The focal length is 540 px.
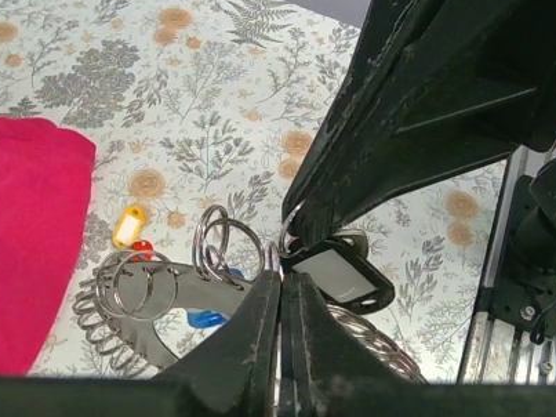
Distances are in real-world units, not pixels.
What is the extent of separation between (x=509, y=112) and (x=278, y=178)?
0.45 m

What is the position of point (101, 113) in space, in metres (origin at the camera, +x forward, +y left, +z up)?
(0.628, 0.205, 0.110)

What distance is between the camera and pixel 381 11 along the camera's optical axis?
0.13 m

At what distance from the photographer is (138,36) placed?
708 mm

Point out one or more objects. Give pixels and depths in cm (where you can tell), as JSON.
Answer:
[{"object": "small yellow tag", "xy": [130, 224], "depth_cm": 54.3}, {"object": "dark fob", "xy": [344, 278]}, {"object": "keyring", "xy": [199, 245]}]

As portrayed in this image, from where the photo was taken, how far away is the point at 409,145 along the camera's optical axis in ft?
0.49

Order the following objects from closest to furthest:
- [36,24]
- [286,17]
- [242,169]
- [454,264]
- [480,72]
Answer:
[480,72] → [454,264] → [242,169] → [36,24] → [286,17]

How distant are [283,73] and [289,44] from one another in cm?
5.9

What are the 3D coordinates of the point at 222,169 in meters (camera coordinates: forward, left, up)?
(0.604, 0.061, 0.044)

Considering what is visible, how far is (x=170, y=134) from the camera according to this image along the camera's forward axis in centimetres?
62.3

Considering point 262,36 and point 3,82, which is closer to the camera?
point 3,82

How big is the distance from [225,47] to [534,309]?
0.49 metres

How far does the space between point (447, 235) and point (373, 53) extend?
0.49 metres

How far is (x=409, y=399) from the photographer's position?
3.2cm

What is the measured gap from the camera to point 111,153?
59.8 cm

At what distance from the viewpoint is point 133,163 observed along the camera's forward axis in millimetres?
594

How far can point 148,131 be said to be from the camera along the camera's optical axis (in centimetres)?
62.2

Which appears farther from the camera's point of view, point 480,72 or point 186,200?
point 186,200
